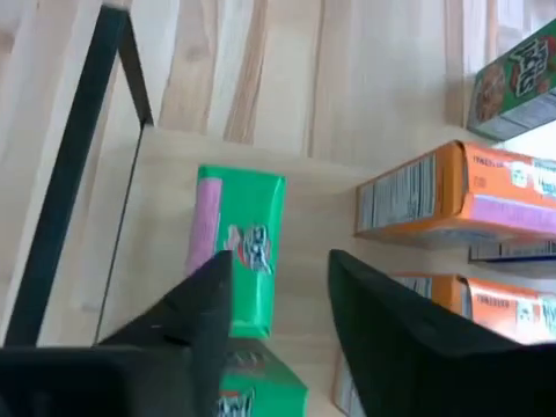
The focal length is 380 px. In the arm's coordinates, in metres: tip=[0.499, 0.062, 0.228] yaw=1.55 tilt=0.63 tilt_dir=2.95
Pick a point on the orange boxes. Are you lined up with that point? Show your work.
Orange boxes: pixel (470, 198)
Spot straight below the gripper: (262, 282)
Error right in the picture ≈ 0.106 m
Error up in the picture ≈ 0.042 m
Picture right, in the arm's axes = (cos(yaw), sin(yaw)) = (cos(1.55), sin(1.55)) = (0.021, 1.000)
Picture up, in the arm's axes = (-sin(yaw), cos(yaw)) = (-1.000, 0.021)
Move = error right · picture right + error up · picture up = 0.106 · (0.021, 1.000) + 0.042 · (-1.000, 0.021) = (-0.040, 0.107) m
New position = tip + move = (0.499, 0.062) + (-0.040, 0.107) = (0.459, 0.169) m
Length of the move = √((-0.040)² + 0.107²) = 0.114 m
Lined up (within 0.02 m)? 0.114 ≥ 0.02, so no
